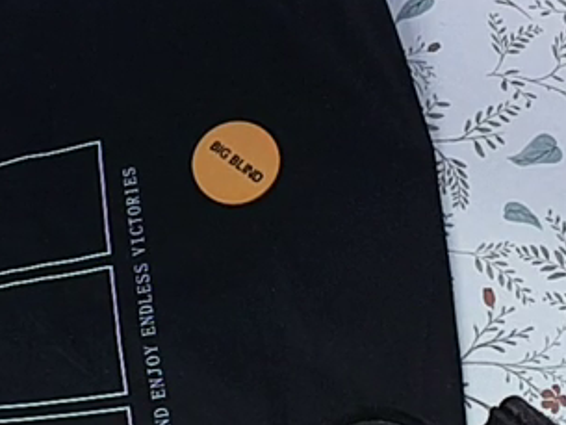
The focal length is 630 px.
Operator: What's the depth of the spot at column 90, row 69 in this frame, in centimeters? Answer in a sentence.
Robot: The estimated depth of the spot at column 90, row 69 from the camera is 37.4 cm.
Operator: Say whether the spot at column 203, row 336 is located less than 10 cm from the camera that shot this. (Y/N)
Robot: N
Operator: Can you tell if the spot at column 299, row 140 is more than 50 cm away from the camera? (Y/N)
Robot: N
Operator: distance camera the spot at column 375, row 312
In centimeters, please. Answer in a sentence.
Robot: The estimated depth of the spot at column 375, row 312 from the camera is 31.3 cm.
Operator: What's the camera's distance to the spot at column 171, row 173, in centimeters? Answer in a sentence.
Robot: The spot at column 171, row 173 sits 34.7 cm from the camera.
